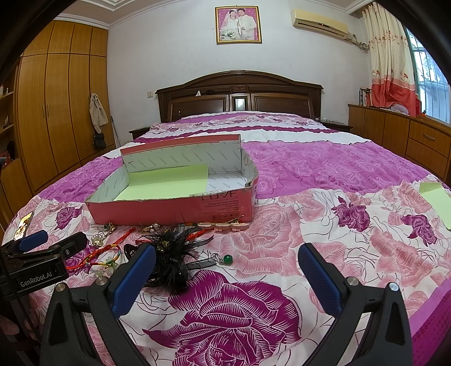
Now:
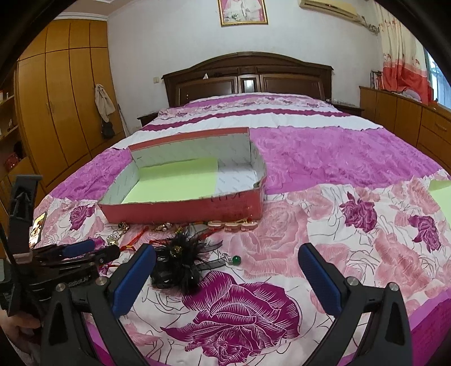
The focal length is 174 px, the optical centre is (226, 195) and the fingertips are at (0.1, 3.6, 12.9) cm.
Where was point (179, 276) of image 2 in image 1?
[165, 272]
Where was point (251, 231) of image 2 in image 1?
[243, 232]
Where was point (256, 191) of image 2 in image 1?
[248, 190]
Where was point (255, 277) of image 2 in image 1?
[249, 276]
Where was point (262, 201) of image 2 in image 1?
[253, 204]
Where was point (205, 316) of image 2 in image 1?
[194, 317]
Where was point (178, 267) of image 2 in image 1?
[165, 263]
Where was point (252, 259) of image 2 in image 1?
[244, 257]
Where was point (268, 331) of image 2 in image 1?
[265, 335]
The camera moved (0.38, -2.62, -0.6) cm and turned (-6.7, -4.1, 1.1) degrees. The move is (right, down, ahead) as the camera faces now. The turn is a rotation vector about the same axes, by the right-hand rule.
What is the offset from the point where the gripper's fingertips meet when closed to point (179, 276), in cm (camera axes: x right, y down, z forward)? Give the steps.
Match in image 1: (165, 272)
Lens distortion: significant, but it mostly cancels in the depth
Without the rotation = (165, 272) rotated by (6.7, 4.1, -1.1) degrees = (182, 248)
Parallax in y = 248 - 276 = -28 px
Pixels from centre = 248 - 195 = 53 px
Depth = (focal length * move down - pixels from centre * move ahead) / parallax = (174 * (-2.62) - 53 * (-0.6)) / (-28) = (-455.88 - (-31.8)) / (-28) = -424.08 / (-28) = 15.1 cm
Right of the camera: about -4.5 cm
Down from the camera: about 7.8 cm
Offset = (right, down, depth) - fingertips = (-4.5, 7.8, 15.1) - (0.1, 3.6, 12.9) = (-4.6, 4.2, 2.2) cm
Would closing now pinch that exact spot? no
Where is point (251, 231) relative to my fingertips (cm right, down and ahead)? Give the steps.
Match in image 1: (243, 232)
Lens distortion: small
Without the rotation = (243, 232) rotated by (6.7, 4.1, -1.1) degrees = (256, 211)
Parallax in y = 211 - 231 = -20 px
Pixels from centre = 211 - 195 = 16 px
Depth = (focal length * move down - pixels from centre * move ahead) / parallax = (174 * (-2.62) - 16 * (-0.6)) / (-20) = (-455.88 - (-9.6)) / (-20) = -446.28 / (-20) = 22.3 cm
Right of the camera: about 3.4 cm
Down from the camera: about 4.7 cm
Offset = (right, down, depth) - fingertips = (3.4, 4.7, 22.3) - (0.1, 3.6, 12.9) = (3.3, 1.1, 9.4) cm
Would closing now pinch that exact spot? no
